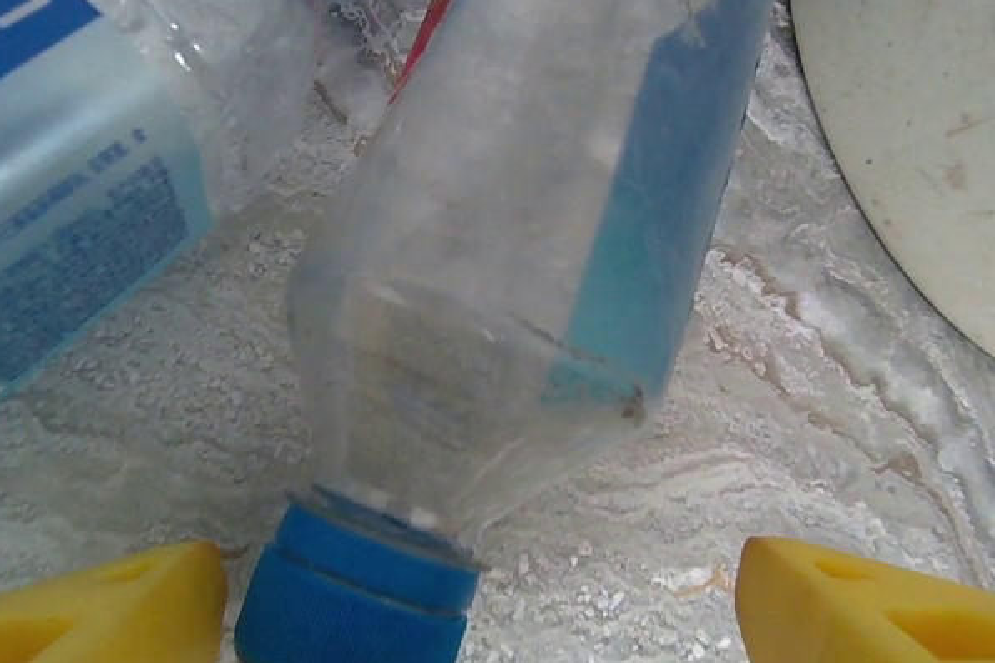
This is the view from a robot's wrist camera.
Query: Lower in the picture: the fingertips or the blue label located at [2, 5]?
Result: The fingertips
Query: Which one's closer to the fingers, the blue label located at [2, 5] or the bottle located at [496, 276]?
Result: The bottle
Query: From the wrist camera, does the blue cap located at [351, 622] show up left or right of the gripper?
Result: Left
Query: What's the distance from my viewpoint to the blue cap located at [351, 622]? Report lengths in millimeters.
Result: Around 80 millimeters
